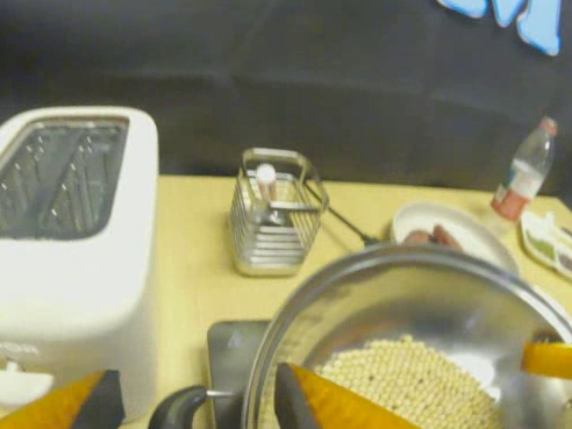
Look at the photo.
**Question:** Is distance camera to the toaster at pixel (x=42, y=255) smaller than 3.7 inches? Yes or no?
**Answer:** no

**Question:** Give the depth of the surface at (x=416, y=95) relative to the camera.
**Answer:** roughly 20.5 inches

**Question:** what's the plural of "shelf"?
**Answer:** shelves

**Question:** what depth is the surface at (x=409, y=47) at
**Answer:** roughly 18.4 inches

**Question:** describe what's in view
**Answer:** A light wooden table holds a white toaster, a small wire basket, a clear bowl with small pale yellow balls in it, a plate with food-like items and a plastic bottle, with a dark backdrop behind.

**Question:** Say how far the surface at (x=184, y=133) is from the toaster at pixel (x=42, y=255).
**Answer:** roughly 13.9 inches

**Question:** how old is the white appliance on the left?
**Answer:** can't tell from a photo

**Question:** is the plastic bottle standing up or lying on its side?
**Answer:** It's standing upright.

